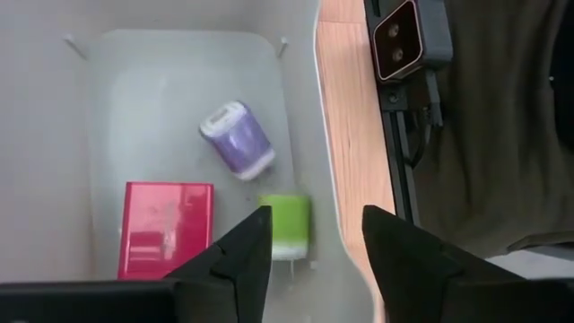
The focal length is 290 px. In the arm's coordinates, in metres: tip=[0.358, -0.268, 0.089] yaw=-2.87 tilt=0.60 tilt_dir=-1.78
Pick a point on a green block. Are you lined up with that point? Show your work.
Green block: pixel (287, 222)
Spot straight below the gripper: (276, 216)
Gap right in the image ≈ 0.006 m
Gap up in the image ≈ -0.004 m
Image right, in the arm's axes = (cos(yaw), sin(yaw)) = (cos(-2.87), sin(-2.87)) = (-0.963, -0.268)
Image up, in the arm's axes = (-sin(yaw), cos(yaw)) = (0.268, -0.963)
Move = gap right × image right + gap up × image up = 0.006 × (-0.963, -0.268) + (-0.004) × (0.268, -0.963) = (-0.007, 0.002) m
Goal = tip + move = (0.358, -0.268) + (-0.007, 0.002) = (0.351, -0.266) m
Distance to move = √((-0.007)² + 0.002²) = 0.007 m
Lined up (within 0.02 m)? 0.007 < 0.02, so yes
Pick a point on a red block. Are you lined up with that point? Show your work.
Red block: pixel (168, 228)
Spot straight below the gripper: (276, 216)
Gap right in the image ≈ -0.058 m
Gap up in the image ≈ -0.007 m
Image right, in the arm's axes = (cos(yaw), sin(yaw)) = (cos(-2.87), sin(-2.87)) = (-0.963, -0.268)
Image up, in the arm's axes = (-sin(yaw), cos(yaw)) = (0.268, -0.963)
Move = gap right × image right + gap up × image up = -0.058 × (-0.963, -0.268) + (-0.007) × (0.268, -0.963) = (0.054, 0.022) m
Goal = tip + move = (0.358, -0.268) + (0.054, 0.022) = (0.412, -0.246) m
Distance to move = √(0.054² + 0.022²) = 0.058 m
Lined up (within 0.02 m)? 0.058 ≥ 0.02, so no
